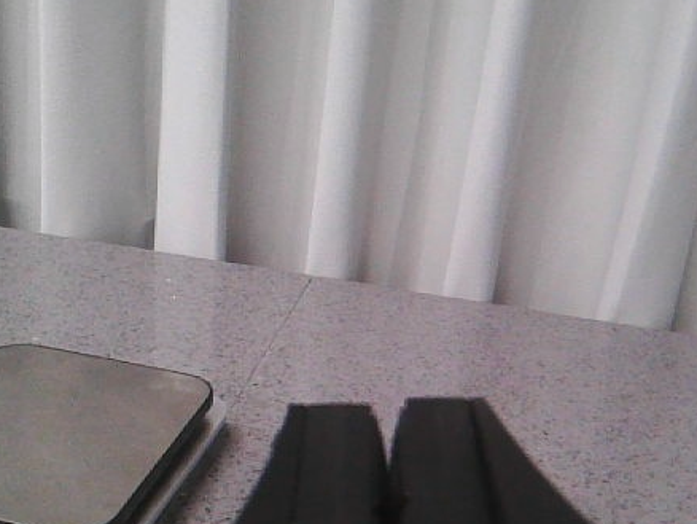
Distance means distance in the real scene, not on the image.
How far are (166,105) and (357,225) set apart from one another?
0.203 m

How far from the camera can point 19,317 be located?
58.8 cm

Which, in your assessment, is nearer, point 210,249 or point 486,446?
point 486,446

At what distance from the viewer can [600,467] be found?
478mm

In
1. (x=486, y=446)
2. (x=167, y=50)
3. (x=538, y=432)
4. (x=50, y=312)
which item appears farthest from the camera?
(x=167, y=50)

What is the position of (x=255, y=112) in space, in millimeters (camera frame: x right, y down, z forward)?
(-85, -136, 713)

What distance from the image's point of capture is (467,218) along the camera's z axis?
0.689 m

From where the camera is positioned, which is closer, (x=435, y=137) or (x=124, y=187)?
(x=435, y=137)

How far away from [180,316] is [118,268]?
110mm

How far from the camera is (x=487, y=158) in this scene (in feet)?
2.186

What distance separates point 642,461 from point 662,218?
0.254 metres

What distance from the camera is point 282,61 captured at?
27.62 inches

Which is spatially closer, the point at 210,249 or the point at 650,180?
the point at 650,180

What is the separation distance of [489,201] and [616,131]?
123 millimetres

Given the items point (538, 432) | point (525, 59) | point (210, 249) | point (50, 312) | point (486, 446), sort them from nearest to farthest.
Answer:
point (486, 446)
point (538, 432)
point (50, 312)
point (525, 59)
point (210, 249)

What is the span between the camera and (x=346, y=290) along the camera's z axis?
0.701 meters

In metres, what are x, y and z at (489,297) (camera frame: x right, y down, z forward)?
(0.129, 0.032, 0.715)

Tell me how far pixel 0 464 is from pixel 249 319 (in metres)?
0.271

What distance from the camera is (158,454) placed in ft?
1.268

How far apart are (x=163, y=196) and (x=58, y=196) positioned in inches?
3.89

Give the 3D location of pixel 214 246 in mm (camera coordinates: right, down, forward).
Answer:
(-126, -15, 737)

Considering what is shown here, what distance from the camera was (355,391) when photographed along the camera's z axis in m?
0.536

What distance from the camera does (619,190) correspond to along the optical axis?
68.3cm
